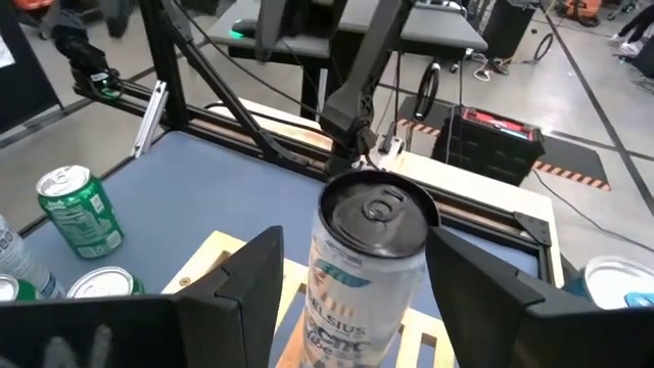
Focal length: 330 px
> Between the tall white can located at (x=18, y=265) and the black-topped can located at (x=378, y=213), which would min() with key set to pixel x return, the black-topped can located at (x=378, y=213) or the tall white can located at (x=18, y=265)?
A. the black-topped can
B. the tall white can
B
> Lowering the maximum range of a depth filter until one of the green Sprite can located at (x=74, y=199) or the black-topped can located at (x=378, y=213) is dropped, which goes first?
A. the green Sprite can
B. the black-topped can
A
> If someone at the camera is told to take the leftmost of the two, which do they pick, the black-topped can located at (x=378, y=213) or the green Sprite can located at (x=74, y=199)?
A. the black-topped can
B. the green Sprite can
B
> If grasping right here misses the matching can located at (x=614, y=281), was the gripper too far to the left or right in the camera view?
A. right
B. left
B
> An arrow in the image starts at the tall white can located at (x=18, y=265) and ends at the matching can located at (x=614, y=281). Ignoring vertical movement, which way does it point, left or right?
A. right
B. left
A
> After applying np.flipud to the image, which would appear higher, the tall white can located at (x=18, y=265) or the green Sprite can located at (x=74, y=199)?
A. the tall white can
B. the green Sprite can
A
